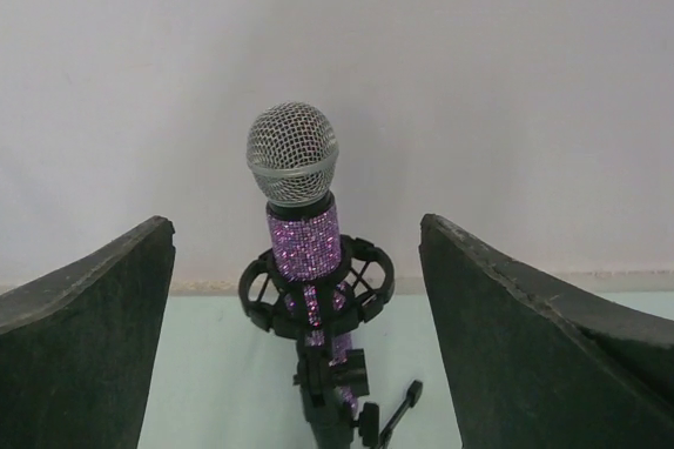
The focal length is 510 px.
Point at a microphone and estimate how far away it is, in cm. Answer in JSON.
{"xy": [329, 301], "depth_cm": 28.8}
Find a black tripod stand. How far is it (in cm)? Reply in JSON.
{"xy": [332, 381], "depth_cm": 24.6}
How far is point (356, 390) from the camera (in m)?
0.246
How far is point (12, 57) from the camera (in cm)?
43.9
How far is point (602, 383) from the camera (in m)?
0.062
